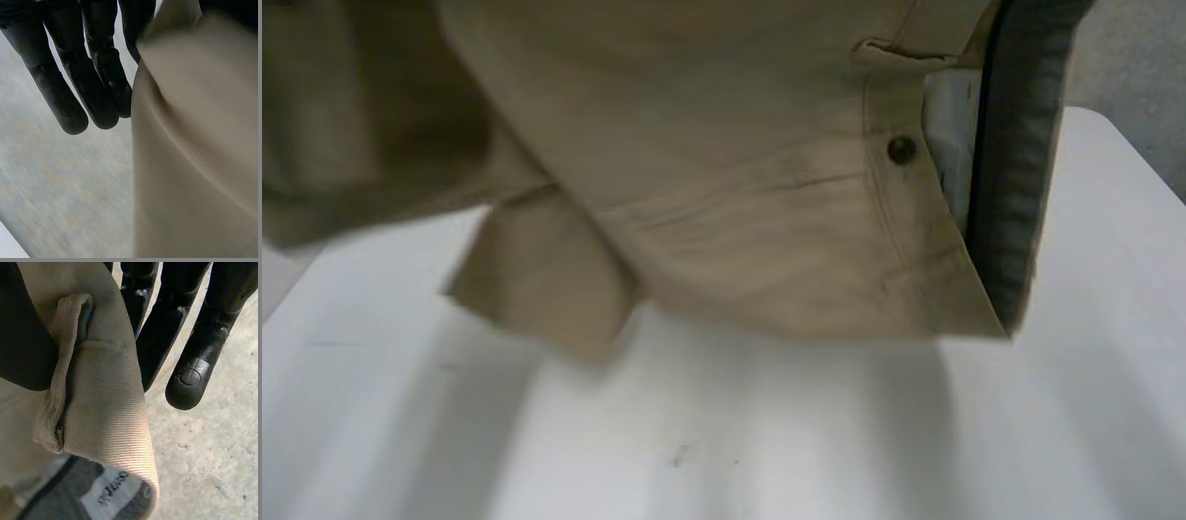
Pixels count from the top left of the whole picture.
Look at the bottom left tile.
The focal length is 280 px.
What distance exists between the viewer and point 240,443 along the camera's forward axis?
28.80 inches

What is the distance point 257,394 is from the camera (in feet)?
2.498

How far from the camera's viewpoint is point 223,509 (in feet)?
2.272

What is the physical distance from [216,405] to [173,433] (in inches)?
5.41

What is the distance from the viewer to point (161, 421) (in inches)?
30.30

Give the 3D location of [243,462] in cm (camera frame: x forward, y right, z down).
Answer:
(71.8, 28.4, 18.1)

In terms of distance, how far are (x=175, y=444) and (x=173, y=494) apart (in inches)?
5.02

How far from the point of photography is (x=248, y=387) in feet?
2.526

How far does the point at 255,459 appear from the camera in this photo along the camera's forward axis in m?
0.717

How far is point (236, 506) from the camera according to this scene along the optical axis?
69.1cm

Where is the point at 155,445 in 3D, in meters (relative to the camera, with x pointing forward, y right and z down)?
(0.755, 0.070, 0.149)

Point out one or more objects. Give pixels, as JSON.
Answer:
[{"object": "waistband", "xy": [105, 425]}]

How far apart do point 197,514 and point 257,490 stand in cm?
15.7

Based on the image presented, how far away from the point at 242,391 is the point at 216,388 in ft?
0.215

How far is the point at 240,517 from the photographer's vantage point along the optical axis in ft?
2.240
